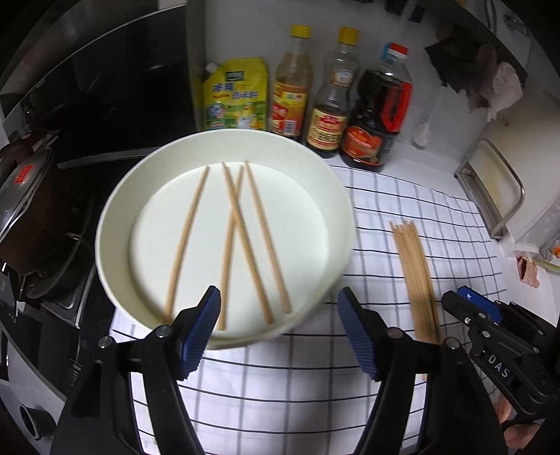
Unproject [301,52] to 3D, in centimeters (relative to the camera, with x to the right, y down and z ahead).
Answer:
(3.5, -28.9, 24.7)

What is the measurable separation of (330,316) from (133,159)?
48.0 cm

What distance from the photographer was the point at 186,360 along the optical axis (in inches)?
2.59

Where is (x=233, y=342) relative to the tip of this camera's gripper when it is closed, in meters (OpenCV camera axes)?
(-0.033, 0.045, 0.012)

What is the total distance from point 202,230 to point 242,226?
0.169 feet

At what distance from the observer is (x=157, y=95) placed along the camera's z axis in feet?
0.912

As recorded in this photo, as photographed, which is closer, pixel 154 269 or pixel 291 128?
pixel 154 269

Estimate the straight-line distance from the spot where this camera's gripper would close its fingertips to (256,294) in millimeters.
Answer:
94

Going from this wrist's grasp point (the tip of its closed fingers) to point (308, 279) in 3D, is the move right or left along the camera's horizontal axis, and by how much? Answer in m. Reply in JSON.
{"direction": "right", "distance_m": 0.033}

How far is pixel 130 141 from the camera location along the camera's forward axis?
354 mm

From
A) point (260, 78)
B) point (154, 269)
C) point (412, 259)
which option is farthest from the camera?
point (260, 78)

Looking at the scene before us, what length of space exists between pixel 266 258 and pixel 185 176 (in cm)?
18.8

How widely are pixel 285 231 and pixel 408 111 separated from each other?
39.3cm

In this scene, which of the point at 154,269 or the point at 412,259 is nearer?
the point at 154,269

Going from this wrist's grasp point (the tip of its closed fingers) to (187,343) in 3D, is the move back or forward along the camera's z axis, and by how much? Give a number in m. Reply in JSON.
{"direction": "back", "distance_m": 0.061}

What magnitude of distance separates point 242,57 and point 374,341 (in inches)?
17.64

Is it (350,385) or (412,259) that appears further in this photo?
(412,259)

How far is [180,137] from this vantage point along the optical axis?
1.175 feet

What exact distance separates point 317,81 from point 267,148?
15.8 cm

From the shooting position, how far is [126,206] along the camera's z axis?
232 millimetres

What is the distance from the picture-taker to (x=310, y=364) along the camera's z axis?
20.0 cm

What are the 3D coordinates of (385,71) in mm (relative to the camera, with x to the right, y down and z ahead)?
(172, -264, 239)

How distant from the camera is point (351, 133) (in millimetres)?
343

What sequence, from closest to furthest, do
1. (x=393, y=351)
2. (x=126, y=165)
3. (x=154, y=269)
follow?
(x=393, y=351) < (x=154, y=269) < (x=126, y=165)

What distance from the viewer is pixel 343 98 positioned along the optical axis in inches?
11.73

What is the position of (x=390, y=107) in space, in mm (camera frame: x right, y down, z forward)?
(184, -211, 274)

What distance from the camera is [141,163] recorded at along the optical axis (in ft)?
0.781
